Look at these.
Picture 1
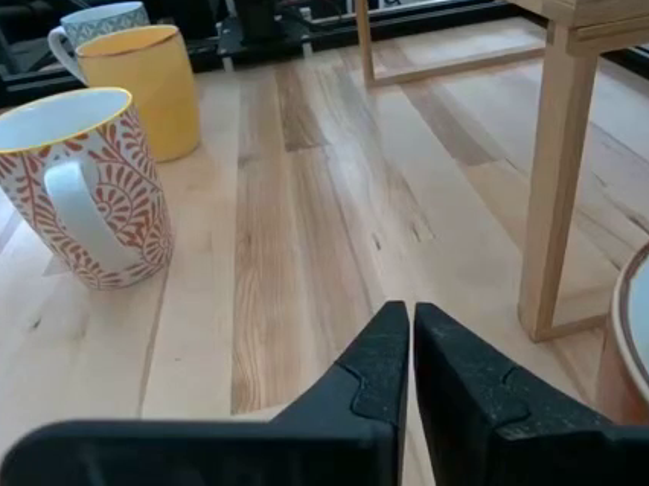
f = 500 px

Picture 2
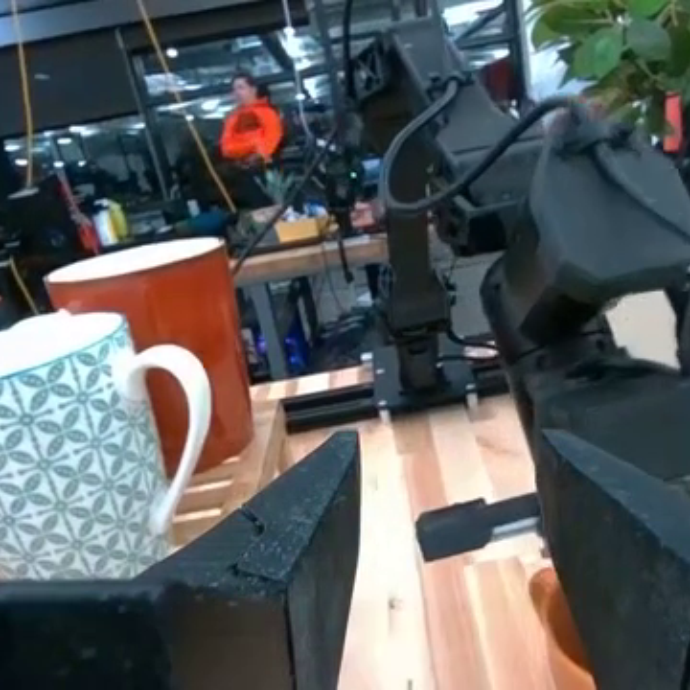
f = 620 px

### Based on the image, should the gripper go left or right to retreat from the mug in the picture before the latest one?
right

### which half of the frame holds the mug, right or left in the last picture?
left

